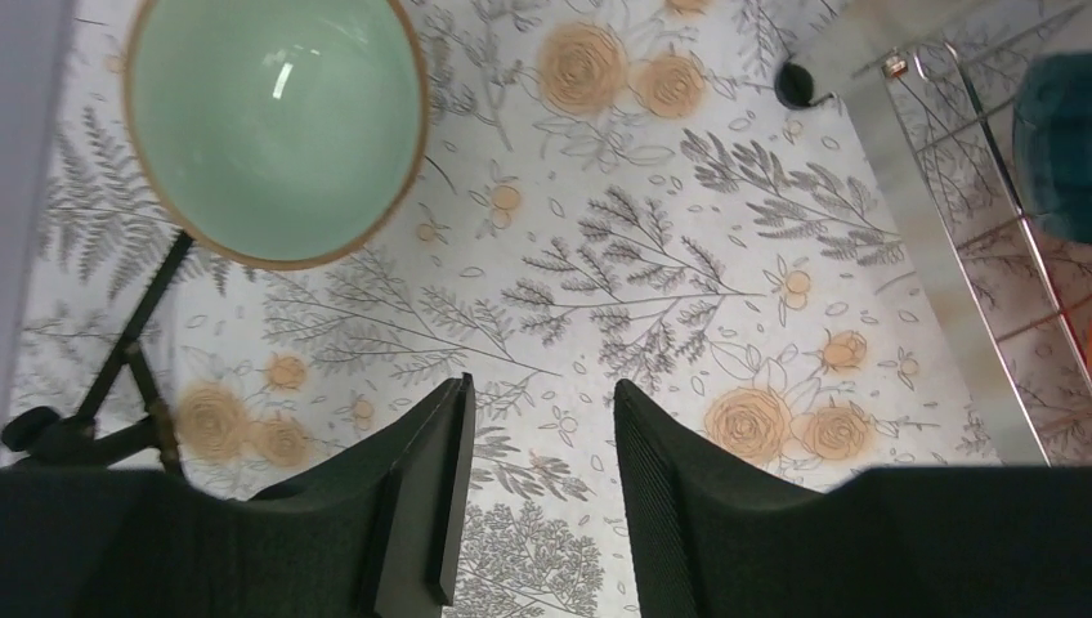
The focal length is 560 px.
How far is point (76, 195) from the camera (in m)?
0.286
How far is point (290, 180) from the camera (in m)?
0.235
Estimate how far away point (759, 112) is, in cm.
23.9
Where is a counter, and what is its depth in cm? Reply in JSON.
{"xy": [618, 258], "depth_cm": 25.7}
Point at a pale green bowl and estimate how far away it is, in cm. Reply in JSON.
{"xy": [277, 122], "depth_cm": 24.7}
